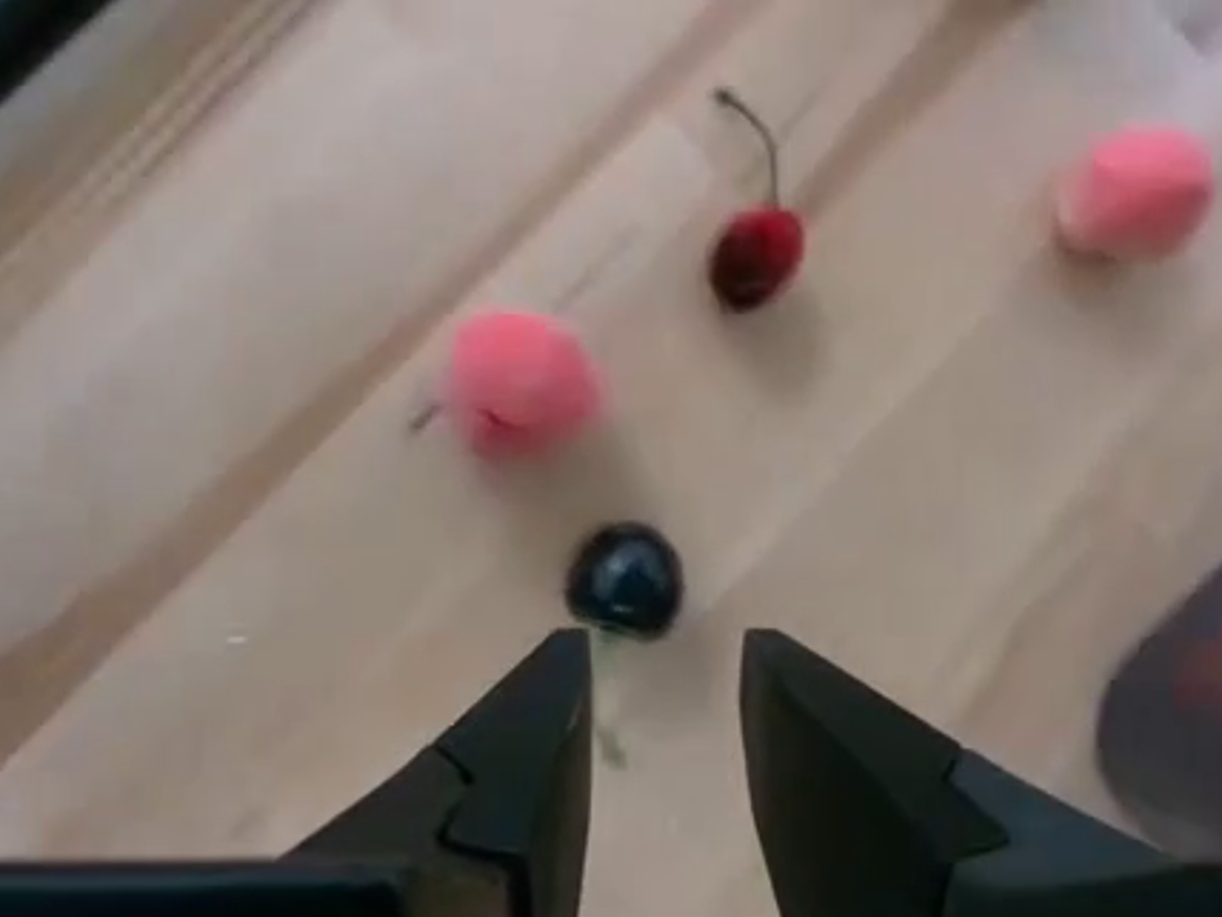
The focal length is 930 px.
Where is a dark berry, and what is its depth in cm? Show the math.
Pixel: (626, 578)
Edges: (575, 561), (681, 596)
Size in pixels = √((681 - 575)² + (596 - 561)²) = 112 px
Physical size ≈ 2.3 cm
Depth = focal length × physical size / size in pixels = 930 × 2.3 / 112 = 19.1 cm
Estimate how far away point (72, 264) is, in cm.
19.1
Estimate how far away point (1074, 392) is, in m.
0.225
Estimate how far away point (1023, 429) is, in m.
0.223
